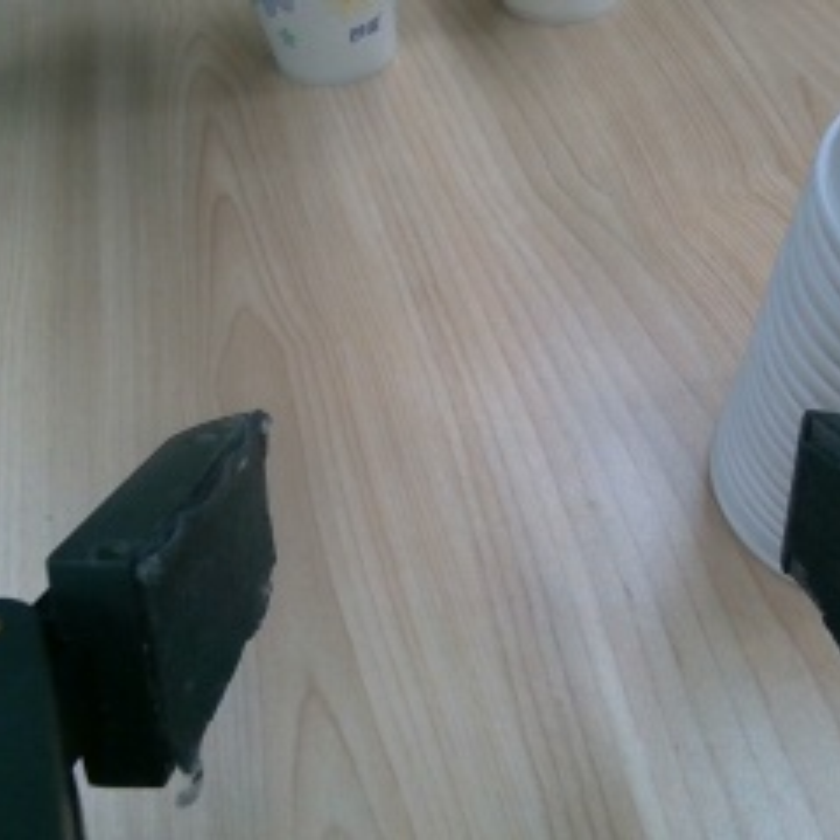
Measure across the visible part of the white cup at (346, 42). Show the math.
Physical size ≈ 5.0 cm
Edge pixels: (271, 42), (393, 42)
Size in pixels = 393 - 271 = 122 px
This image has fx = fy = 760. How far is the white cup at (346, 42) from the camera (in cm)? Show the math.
Distance from the camera = focal length × physical size / size in pixels = 760 × 5.0 / 122 = 31.1 cm
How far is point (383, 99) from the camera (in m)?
0.307
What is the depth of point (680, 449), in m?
0.208
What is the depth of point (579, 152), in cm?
27.9
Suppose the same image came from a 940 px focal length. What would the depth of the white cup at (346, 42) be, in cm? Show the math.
Distance from the camera = focal length × physical size / size in pixels = 940 × 5.0 / 122 = 38.5 cm
